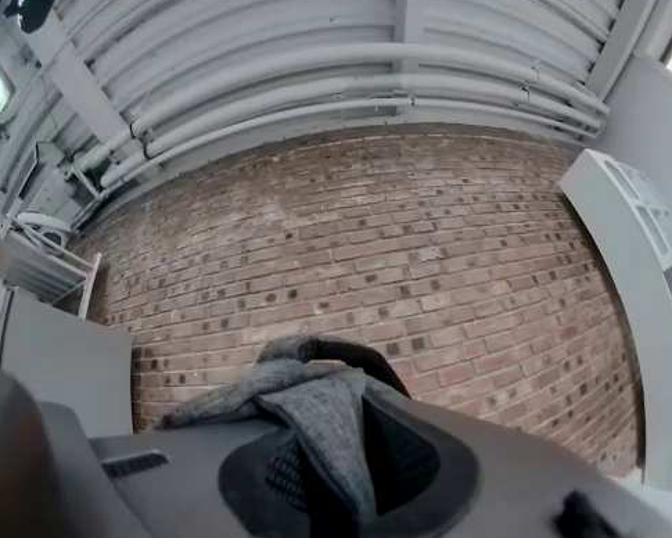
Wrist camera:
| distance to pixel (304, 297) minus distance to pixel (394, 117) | -48 centimetres |
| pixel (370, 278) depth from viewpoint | 70 centimetres |
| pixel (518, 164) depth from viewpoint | 91 centimetres |
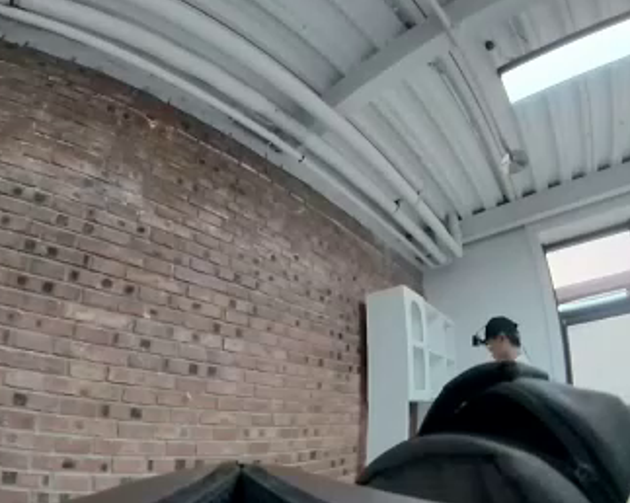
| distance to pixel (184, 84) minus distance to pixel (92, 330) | 49 centimetres |
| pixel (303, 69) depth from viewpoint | 170 centimetres |
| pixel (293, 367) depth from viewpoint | 133 centimetres |
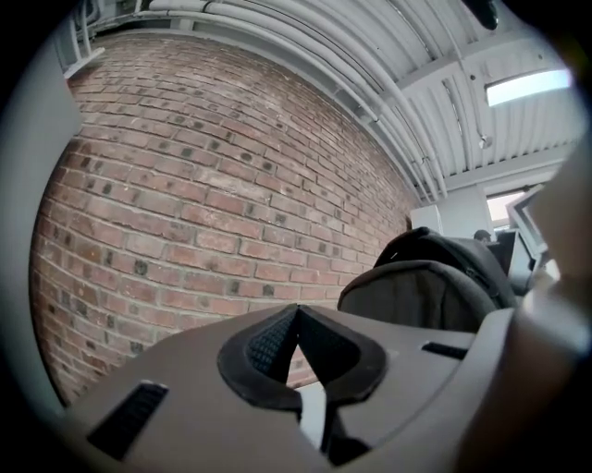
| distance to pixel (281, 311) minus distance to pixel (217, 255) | -26 centimetres |
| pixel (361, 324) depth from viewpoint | 7 centimetres |
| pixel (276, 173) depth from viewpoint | 48 centimetres |
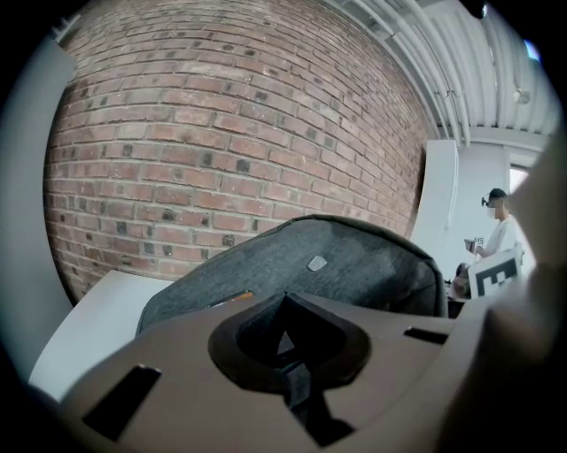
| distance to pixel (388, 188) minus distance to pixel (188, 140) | 38 centimetres |
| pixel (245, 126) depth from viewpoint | 33 centimetres |
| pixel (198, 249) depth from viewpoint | 38 centimetres |
